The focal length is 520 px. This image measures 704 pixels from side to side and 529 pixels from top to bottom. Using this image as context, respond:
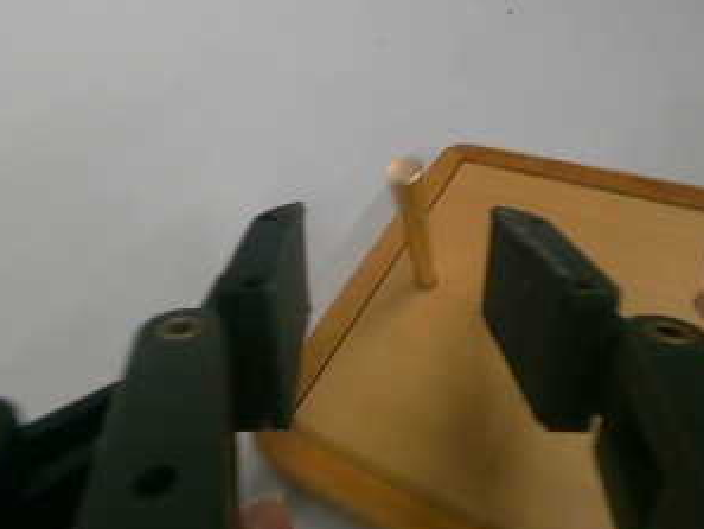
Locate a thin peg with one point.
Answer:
(413, 231)

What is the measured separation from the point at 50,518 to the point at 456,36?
0.24m

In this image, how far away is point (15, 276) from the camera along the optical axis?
143mm

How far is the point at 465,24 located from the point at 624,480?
226 mm

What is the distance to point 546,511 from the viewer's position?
9.9 cm

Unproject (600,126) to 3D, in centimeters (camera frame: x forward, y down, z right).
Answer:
(23.0, -6.3, 11.3)

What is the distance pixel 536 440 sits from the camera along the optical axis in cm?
10.9

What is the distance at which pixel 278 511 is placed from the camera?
0.11m

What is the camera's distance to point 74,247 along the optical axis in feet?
0.49

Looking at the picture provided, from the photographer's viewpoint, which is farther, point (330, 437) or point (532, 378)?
point (330, 437)

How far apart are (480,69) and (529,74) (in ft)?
0.09

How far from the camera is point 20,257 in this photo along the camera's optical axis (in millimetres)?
146

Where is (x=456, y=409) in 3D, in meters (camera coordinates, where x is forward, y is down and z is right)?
(0.115, 0.032, 0.023)

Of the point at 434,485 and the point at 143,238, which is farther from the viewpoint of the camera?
the point at 143,238

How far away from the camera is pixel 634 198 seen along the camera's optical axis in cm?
17.2

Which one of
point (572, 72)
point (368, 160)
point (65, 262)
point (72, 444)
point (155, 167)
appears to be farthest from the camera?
point (572, 72)

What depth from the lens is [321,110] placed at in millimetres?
196

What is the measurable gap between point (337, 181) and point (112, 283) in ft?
0.26
